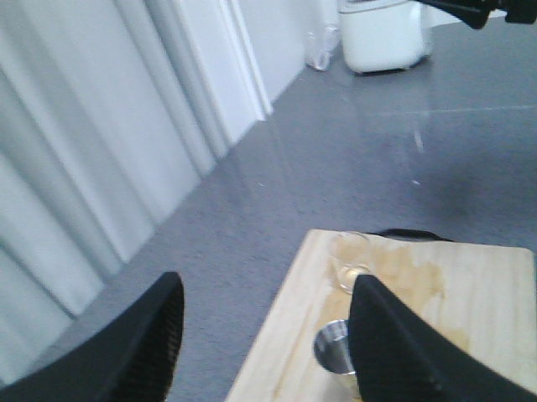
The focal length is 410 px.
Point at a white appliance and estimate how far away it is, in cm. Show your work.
Location: (384, 33)
Endpoints: (341, 37), (430, 29)
Span in pixels = √((430 - 341)² + (37 - 29)²) = 89 px
Actual span ≈ 21.7 cm
Distance from the camera = focal length · actual span / span in pixels = 410 · 21.7 / 89 = 100.0 cm
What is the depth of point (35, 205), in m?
0.58
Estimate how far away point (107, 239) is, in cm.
69.2
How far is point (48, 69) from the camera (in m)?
0.59
